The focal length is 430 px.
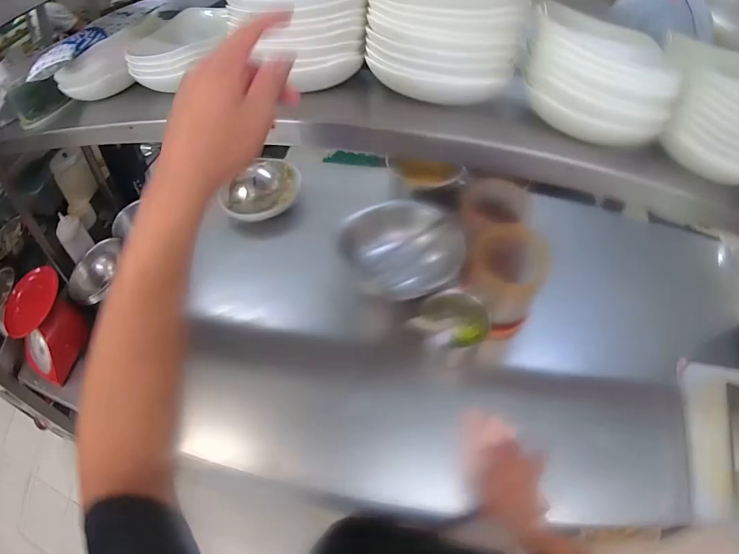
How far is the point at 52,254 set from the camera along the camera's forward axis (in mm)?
787

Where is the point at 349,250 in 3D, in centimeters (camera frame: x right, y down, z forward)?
(-4.1, -5.2, 84.1)

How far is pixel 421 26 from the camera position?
329 millimetres

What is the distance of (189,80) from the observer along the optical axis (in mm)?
230

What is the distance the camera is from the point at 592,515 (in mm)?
540

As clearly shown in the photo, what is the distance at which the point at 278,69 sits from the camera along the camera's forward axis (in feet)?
0.855

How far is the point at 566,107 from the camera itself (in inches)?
13.05

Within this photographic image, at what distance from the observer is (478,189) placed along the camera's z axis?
0.849 m

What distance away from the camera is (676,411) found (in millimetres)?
648

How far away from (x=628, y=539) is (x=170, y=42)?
159.6cm

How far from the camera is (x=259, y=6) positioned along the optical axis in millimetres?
320

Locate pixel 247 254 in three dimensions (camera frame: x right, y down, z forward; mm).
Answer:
(-276, -53, 930)

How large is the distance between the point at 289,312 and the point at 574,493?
630 mm

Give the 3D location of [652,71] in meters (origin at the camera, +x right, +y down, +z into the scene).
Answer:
(0.255, -0.203, 0.301)
